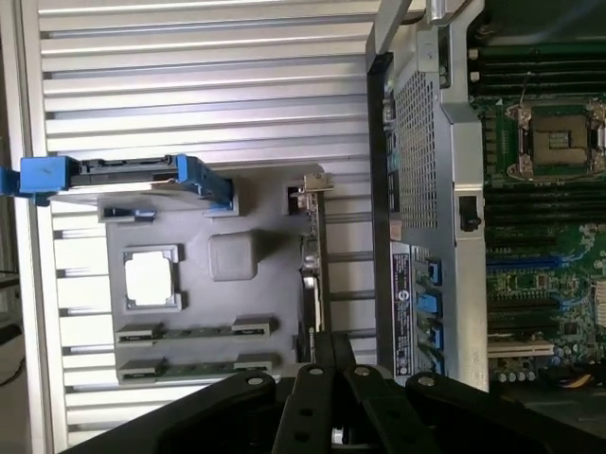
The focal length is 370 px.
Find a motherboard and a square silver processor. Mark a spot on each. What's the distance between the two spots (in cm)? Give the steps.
Motherboard: pixel (537, 99), depth ≈ 35.2 cm
Square silver processor: pixel (148, 264), depth ≈ 35.5 cm
Gap in the image plane ≈ 40.4 cm
Depth gap = 35.5 - 35.2 = 0.3 cm
Distance = √(gap in the image plane² + depth gap²) = √(40.4² + 0.3²) = 40.4 cm
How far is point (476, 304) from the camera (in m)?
0.204
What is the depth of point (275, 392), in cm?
10.2
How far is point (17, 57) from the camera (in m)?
0.371
